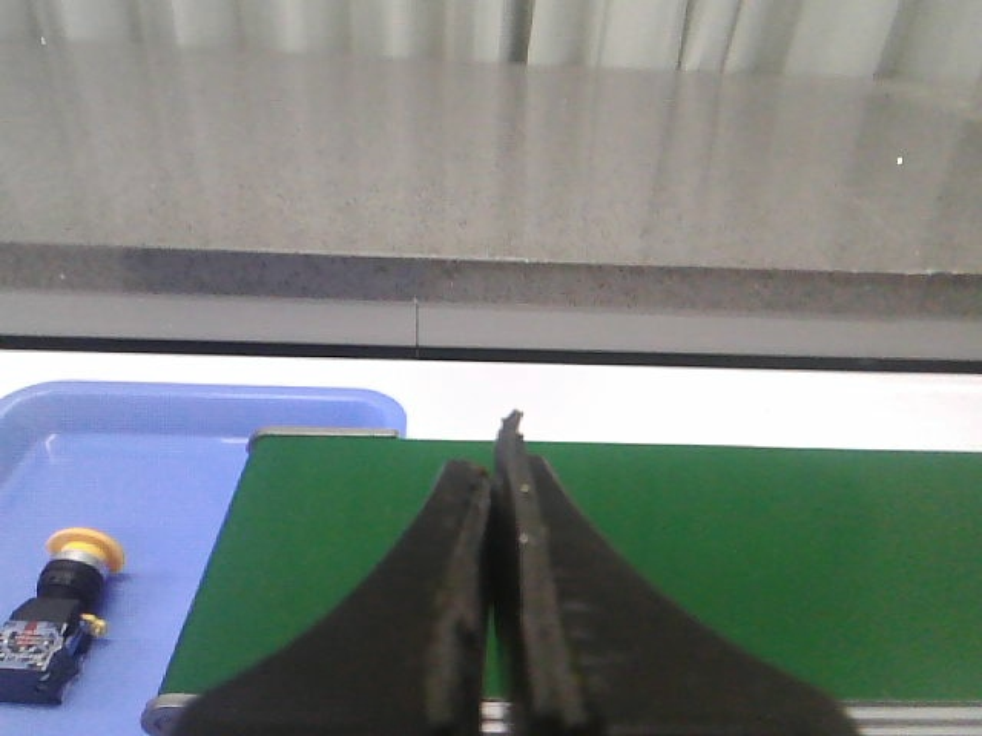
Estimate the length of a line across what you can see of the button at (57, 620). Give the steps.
Actual size ≈ 3.8 cm
Endpoints: (25, 603), (94, 640)
Apparent size = sqrt((94 - 25)^2 + (640 - 603)^2) = 78 px
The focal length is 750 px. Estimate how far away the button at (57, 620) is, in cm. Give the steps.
Distance = focal length * actual size / apparent size = 750 * 3.8 / 78 = 36.5 cm
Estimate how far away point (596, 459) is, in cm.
40.7
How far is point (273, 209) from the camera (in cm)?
58.8
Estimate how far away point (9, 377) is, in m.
0.543
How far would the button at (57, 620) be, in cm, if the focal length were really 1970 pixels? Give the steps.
Distance = focal length * actual size / apparent size = 1970 * 3.8 / 78 = 96.0 cm
